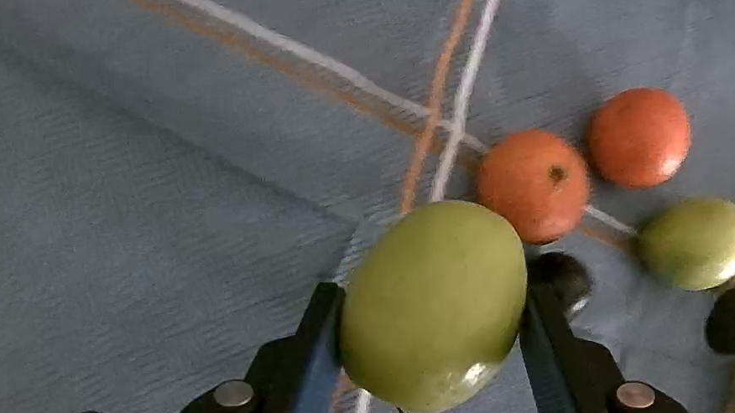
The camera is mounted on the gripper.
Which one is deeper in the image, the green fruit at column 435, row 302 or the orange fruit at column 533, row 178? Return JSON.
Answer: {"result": "orange fruit"}
